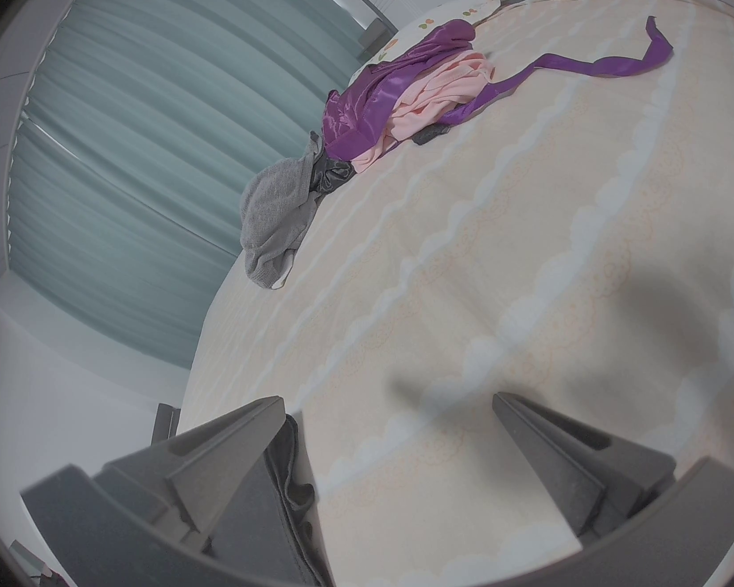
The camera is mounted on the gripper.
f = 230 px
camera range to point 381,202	231 mm
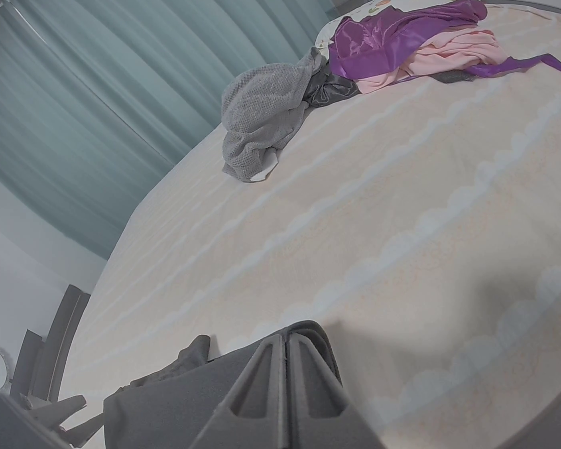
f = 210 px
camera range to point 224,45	1043 mm
